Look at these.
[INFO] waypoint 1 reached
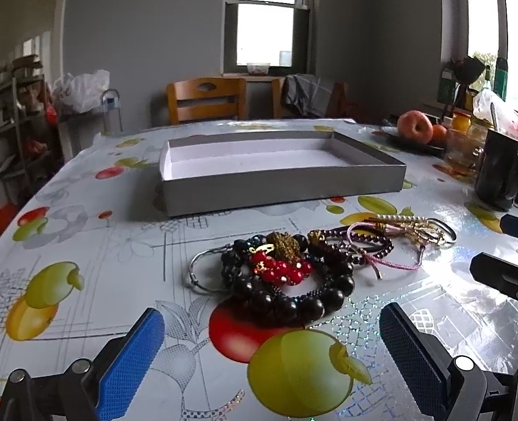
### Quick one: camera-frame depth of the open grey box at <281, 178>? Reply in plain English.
The camera is separated from the open grey box at <281, 178> by 260 mm.

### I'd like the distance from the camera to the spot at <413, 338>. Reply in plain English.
The picture puts the spot at <413, 338> at a depth of 74 mm.

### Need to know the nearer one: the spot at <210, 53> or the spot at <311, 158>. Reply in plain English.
Of the spot at <210, 53> and the spot at <311, 158>, the camera is closer to the spot at <311, 158>.

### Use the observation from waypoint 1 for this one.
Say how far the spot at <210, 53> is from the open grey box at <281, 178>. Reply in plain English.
Between the spot at <210, 53> and the open grey box at <281, 178>, the distance is 1349 mm.

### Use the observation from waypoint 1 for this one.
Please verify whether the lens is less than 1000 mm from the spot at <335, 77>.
no

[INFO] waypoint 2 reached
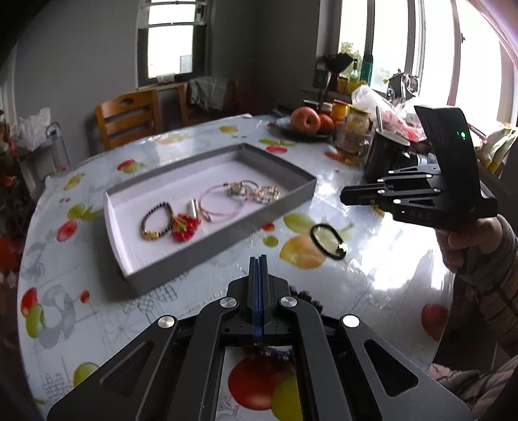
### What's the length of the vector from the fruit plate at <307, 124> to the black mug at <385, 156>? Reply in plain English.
The 3D distance between the fruit plate at <307, 124> and the black mug at <385, 156> comes to 271 mm.

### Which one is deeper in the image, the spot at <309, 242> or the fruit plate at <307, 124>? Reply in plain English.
Looking at the fruit plate at <307, 124> and the spot at <309, 242>, the one further back is the fruit plate at <307, 124>.

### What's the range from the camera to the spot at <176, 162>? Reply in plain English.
The range from the camera to the spot at <176, 162> is 325 mm.

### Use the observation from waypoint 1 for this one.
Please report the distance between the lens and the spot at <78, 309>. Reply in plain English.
Relative to the camera, the spot at <78, 309> sits at a depth of 142 mm.

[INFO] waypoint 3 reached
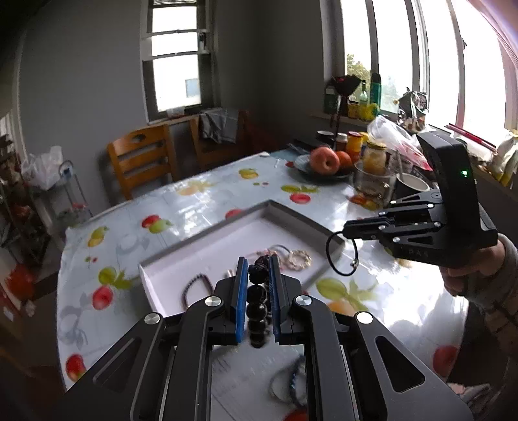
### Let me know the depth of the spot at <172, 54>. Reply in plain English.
The camera is separated from the spot at <172, 54> by 949 mm.

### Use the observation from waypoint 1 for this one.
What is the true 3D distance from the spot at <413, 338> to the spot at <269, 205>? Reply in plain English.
Straight-line distance, the spot at <413, 338> to the spot at <269, 205>: 212 mm.

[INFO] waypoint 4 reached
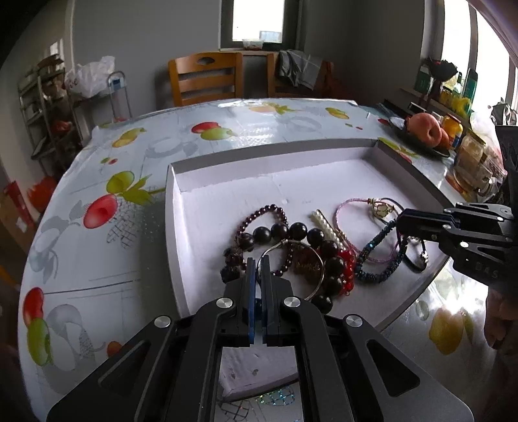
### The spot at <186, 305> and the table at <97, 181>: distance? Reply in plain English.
A string stretched from the spot at <186, 305> to the table at <97, 181> would measure 255 mm.

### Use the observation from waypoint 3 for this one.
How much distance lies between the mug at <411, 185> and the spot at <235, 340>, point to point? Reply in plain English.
The direct distance between the mug at <411, 185> and the spot at <235, 340> works out to 436 mm.

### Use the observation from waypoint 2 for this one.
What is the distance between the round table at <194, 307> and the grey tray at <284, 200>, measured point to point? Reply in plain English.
The round table at <194, 307> and the grey tray at <284, 200> sit about 175 mm from each other.

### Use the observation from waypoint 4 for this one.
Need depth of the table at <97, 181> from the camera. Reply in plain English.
The table at <97, 181> has a depth from the camera of 220 mm.

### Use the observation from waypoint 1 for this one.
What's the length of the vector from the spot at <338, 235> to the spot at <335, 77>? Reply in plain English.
The actual distance between the spot at <338, 235> and the spot at <335, 77> is close to 1535 mm.

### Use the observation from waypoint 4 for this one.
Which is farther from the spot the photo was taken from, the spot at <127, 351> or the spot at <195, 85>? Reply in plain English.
Depth comparison of the spot at <127, 351> and the spot at <195, 85>: the farther is the spot at <195, 85>.

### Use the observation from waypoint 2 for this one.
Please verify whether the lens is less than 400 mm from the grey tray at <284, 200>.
yes

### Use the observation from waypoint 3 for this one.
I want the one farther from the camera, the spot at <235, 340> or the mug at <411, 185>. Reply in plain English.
Of the pair the spot at <235, 340> and the mug at <411, 185>, the one farther out is the mug at <411, 185>.

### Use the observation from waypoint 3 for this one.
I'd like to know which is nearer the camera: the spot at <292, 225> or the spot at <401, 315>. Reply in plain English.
Between the spot at <292, 225> and the spot at <401, 315>, the one more in the foreground is the spot at <401, 315>.

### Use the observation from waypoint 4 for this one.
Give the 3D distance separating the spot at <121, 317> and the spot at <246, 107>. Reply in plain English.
The Euclidean distance from the spot at <121, 317> to the spot at <246, 107> measures 454 mm.

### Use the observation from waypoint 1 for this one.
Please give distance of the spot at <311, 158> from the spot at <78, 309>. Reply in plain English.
The actual distance between the spot at <311, 158> and the spot at <78, 309> is close to 376 mm.

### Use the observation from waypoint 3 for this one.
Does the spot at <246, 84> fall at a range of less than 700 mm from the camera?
no

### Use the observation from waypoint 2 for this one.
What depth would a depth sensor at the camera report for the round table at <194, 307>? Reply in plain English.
The depth at the round table at <194, 307> is 172 mm.

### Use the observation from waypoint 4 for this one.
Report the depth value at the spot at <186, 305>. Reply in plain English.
Looking through the camera, the spot at <186, 305> is about 93 mm away.

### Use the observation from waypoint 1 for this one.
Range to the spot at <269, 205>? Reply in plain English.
The distance between the lens and the spot at <269, 205> is 276 mm.

